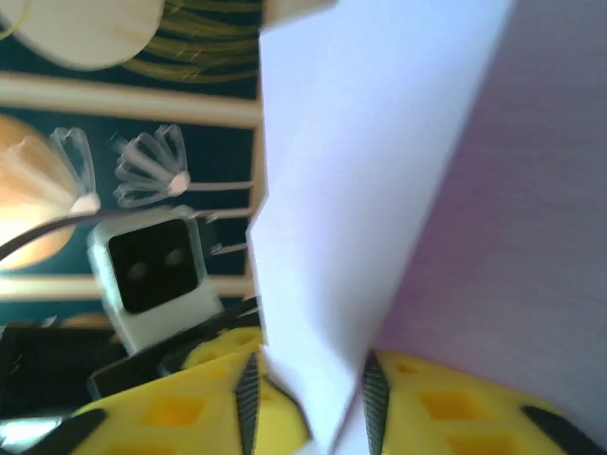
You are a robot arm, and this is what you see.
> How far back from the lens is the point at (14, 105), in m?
0.587 meters from the camera.
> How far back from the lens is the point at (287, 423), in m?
0.125 meters from the camera.
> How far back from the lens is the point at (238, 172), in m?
0.698 meters from the camera.
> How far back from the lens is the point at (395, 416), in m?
0.073 meters from the camera.
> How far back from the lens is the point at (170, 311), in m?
0.187 meters from the camera.
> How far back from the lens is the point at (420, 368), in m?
0.077 meters from the camera.
